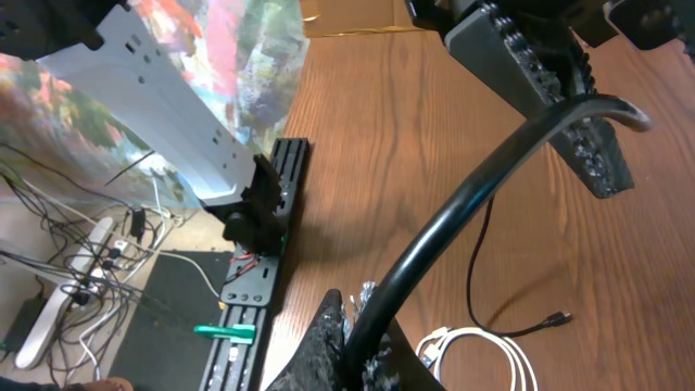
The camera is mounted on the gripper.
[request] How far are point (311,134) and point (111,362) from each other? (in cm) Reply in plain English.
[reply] The straight-line distance between point (311,134) and point (111,362) is 127.9 cm.
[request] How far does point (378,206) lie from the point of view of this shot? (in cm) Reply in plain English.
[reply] Relative to the camera, point (378,206) sits at a depth of 54.6 cm.
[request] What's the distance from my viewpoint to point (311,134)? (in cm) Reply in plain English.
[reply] The distance from the camera to point (311,134) is 66.0 cm.
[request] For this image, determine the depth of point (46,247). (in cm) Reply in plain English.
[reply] From the lens, point (46,247) is about 156.9 cm away.
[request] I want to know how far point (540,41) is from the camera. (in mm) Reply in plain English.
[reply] Point (540,41) lies at roughly 121 mm from the camera.
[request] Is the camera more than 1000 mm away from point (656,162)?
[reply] no
